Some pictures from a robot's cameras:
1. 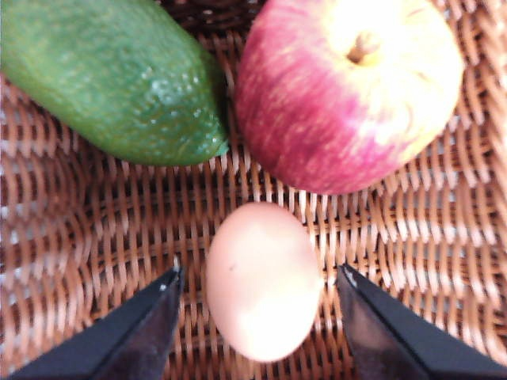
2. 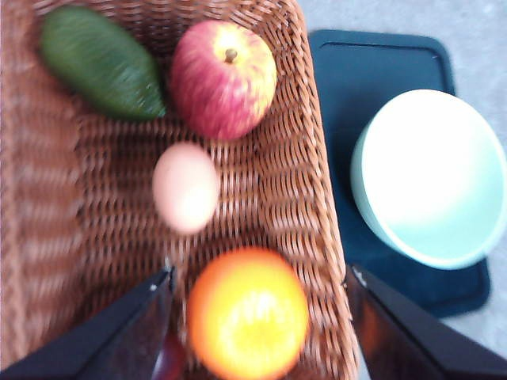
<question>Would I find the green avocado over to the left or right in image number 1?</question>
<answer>left</answer>
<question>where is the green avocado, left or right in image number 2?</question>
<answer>left</answer>
